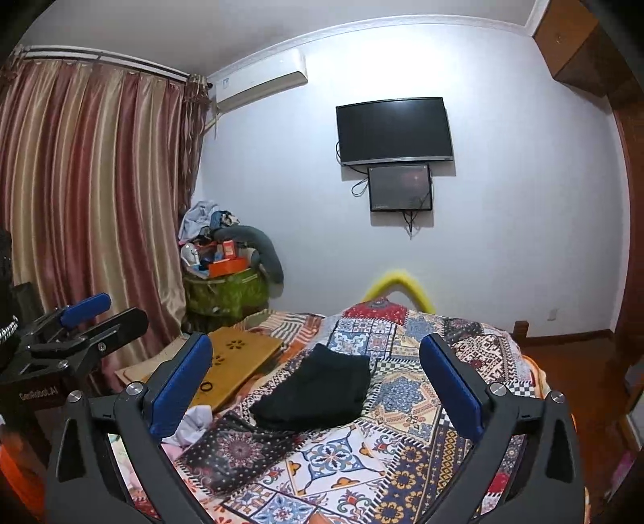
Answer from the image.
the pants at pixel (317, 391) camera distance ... 0.6 m
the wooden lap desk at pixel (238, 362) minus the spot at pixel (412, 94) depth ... -0.5 m
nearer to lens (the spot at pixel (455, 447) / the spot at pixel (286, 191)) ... the spot at pixel (455, 447)
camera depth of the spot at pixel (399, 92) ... 1.3 m
